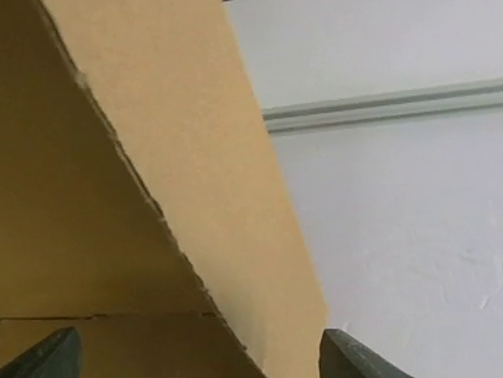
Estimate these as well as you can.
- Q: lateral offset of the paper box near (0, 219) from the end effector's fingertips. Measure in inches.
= left by 2.8
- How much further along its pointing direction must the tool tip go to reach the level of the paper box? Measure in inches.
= 2.5
